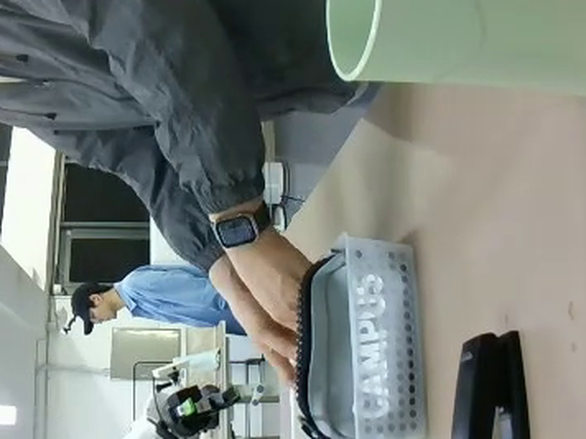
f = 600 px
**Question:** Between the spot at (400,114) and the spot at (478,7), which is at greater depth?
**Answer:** the spot at (400,114)

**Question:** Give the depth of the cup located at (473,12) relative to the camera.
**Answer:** 10.1 inches

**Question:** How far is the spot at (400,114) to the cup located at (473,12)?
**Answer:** 15.0 inches

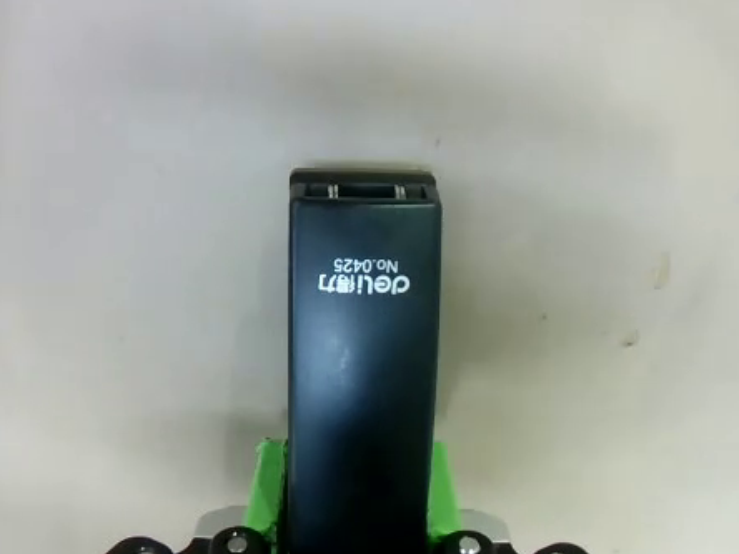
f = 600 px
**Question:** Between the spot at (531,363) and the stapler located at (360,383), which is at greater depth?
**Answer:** the spot at (531,363)

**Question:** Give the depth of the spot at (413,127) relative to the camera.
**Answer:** 5.9 inches

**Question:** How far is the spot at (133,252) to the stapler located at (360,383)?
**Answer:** 3.2 inches

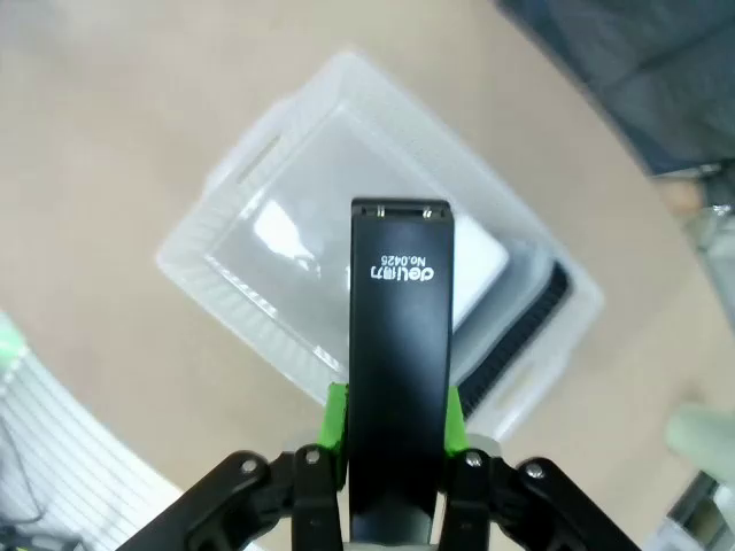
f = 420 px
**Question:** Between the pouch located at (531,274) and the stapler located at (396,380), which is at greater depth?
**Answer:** the pouch

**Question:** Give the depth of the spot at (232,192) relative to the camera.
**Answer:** 11.6 inches

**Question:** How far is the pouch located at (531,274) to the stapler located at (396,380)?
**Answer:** 8.3 inches

